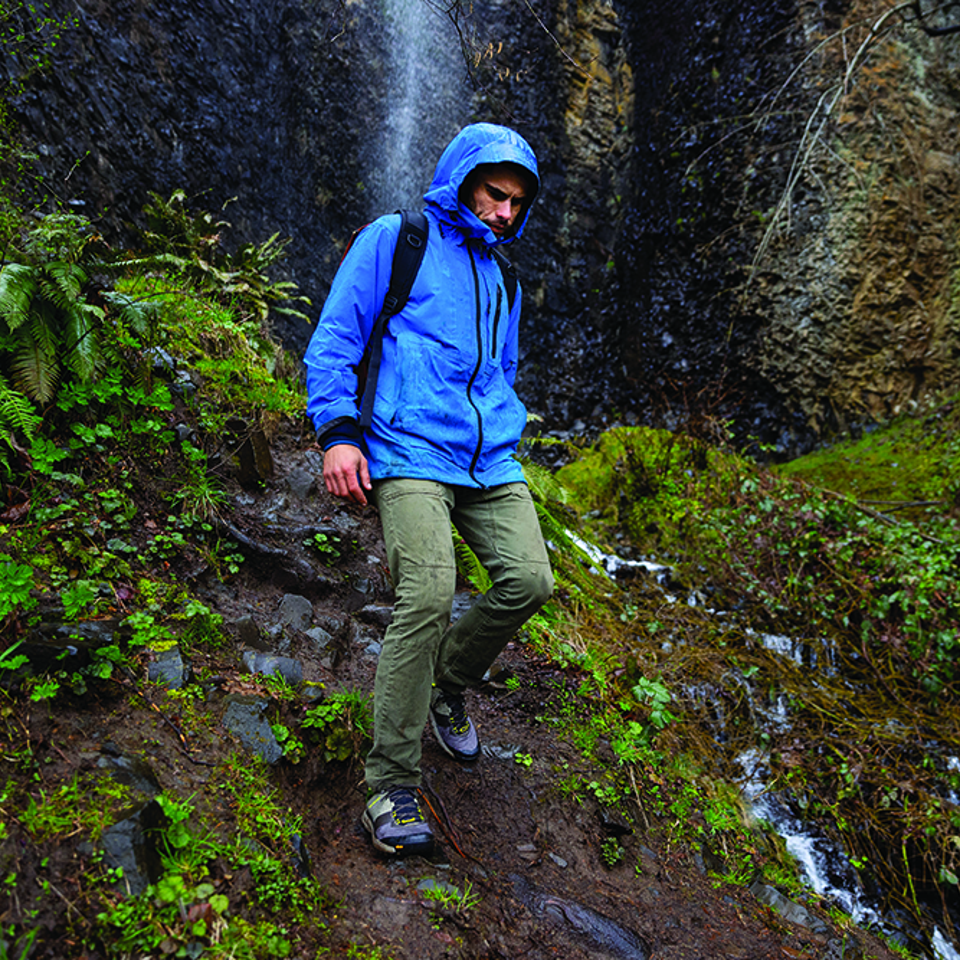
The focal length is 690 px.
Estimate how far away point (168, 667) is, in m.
2.881
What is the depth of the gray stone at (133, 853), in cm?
214.6
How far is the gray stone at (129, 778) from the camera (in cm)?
236.9
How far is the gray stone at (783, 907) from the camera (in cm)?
342.4
